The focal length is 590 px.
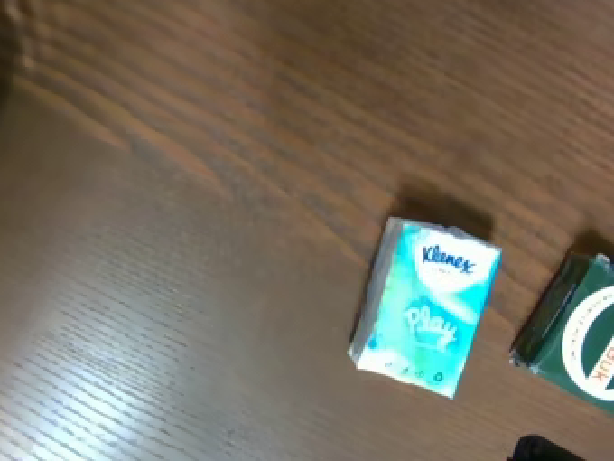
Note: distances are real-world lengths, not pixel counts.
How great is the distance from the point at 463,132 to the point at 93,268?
0.203m

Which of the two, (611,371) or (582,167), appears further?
(582,167)

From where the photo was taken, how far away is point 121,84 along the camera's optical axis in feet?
0.971

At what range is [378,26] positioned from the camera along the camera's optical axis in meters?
0.309

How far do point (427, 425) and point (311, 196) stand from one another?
5.38 inches

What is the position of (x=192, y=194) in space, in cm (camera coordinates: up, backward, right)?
(1.9, -30.2, -6.0)

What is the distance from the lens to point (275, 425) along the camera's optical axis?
0.311m

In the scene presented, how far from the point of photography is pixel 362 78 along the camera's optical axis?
309mm

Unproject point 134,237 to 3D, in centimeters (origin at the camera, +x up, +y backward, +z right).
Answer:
(-0.4, -29.9, -9.1)

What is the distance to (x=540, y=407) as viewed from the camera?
1.067 ft

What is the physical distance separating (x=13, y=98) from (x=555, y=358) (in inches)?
11.83

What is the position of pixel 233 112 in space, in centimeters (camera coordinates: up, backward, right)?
(6.0, -30.3, -3.9)

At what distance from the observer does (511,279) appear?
321 mm

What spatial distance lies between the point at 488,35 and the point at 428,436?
0.685ft

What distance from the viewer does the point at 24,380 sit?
29.5 cm

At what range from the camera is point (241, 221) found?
30.5 cm

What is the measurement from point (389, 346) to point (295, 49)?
0.506ft

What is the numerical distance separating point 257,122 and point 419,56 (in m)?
0.088

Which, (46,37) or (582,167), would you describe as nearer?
(46,37)

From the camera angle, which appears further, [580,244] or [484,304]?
[580,244]

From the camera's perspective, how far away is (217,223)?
30.4 cm
